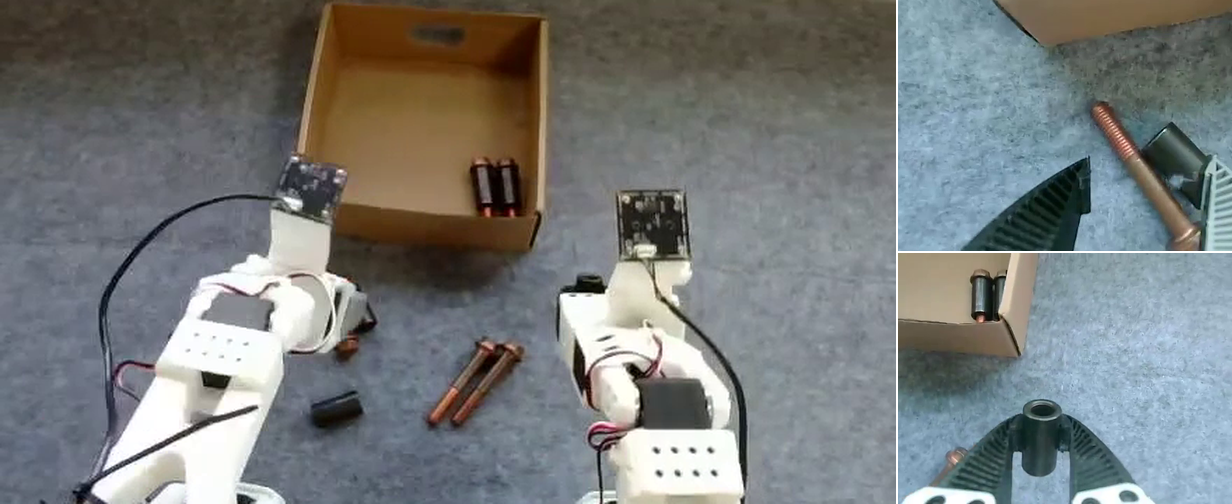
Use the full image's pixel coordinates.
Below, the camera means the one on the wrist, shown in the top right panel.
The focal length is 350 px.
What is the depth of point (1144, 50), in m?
0.148
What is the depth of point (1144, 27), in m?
0.144
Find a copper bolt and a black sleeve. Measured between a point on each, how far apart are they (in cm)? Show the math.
Copper bolt: pixel (1132, 163), depth: about 14.0 cm
Black sleeve: pixel (1175, 152), depth: about 13.4 cm
Difference across the image: about 1.6 cm
Depth difference = 14.0 - 13.4 = 0.6 cm
Distance = sqrt(difference across the image^2 + depth difference^2) = sqrt(1.6^2 + 0.6^2) = 1.7 cm
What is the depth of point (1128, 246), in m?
0.145
